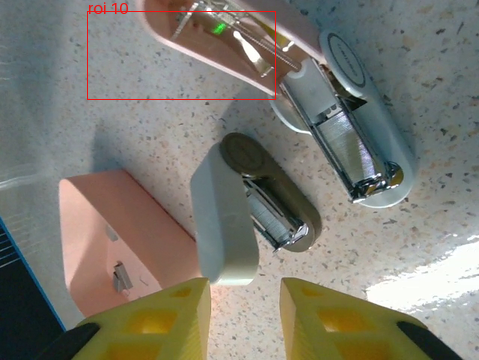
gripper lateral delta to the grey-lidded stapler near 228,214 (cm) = left 0.6
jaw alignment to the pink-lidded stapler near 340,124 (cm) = right 3.3, then up 4.6
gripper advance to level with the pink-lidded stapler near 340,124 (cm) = 3.2
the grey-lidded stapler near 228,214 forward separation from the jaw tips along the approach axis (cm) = 3.1
